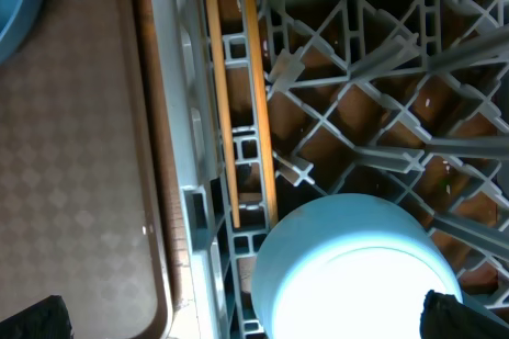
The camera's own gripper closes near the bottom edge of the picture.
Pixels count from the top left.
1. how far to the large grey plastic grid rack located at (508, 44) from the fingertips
Estimated at 0.180 m.
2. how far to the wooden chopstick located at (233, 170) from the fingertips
Estimated at 0.155 m.
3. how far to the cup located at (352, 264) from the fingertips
Estimated at 0.095 m.
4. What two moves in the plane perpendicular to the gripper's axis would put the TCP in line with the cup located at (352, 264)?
It's 0.055 m to the right and 0.030 m down.
